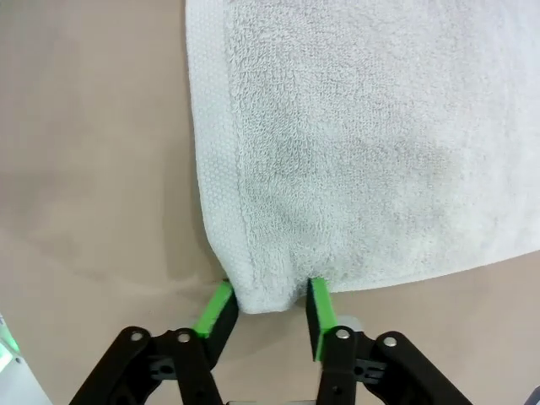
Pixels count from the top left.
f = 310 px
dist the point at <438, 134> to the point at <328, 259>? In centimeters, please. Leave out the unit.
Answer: 8.5
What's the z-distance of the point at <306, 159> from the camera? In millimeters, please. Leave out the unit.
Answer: 133
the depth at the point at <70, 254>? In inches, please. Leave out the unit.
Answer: 5.3
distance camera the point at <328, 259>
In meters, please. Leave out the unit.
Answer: 0.149
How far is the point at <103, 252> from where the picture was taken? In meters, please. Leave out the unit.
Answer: 0.136
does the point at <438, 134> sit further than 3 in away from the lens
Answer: yes
